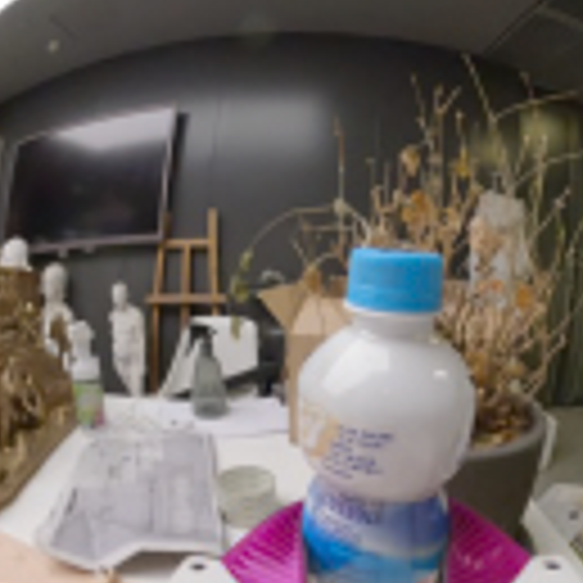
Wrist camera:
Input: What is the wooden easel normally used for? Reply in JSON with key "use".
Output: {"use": "holding up a canvas or board for painting or display"}
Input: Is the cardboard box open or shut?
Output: The cardboard box is open.
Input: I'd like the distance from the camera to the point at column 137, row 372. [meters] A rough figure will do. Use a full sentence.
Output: The distance from the camera to the point at column 137, row 372 is 2.3 meters.
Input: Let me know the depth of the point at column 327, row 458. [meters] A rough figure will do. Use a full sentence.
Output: The z-distance from the camera to the point at column 327, row 458 is 0.1 meters.
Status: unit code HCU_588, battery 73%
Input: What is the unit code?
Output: The unit code is HCU_588.
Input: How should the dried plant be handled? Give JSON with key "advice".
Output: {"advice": "Move it by its pot and avoid touching the brittle branches."}
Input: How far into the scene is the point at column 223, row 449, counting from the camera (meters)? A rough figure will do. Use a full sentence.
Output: The point at column 223, row 449 appears at a camera distance of 0.7 meters.
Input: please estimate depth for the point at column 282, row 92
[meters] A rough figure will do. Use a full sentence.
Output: From where the picture was taken, the point at column 282, row 92 is about 2.4 meters away.
